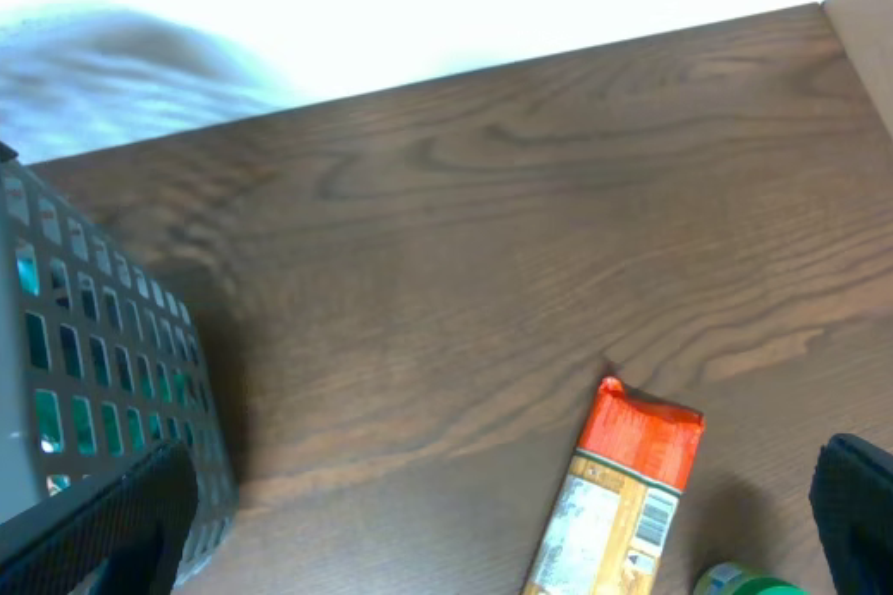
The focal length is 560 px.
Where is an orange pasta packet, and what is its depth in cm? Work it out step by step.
Position in the image: (601, 551)
Edge pixels: (563, 483), (670, 524)
Size in the image = √((670 − 563)² + (524 − 483)²) = 115 px
True size ≈ 8.5 cm
Distance = focal length × true size / size in the image = 560 × 8.5 / 115 = 41.4 cm
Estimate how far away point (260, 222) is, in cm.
50.1
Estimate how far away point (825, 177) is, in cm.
53.3
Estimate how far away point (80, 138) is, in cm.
49.9
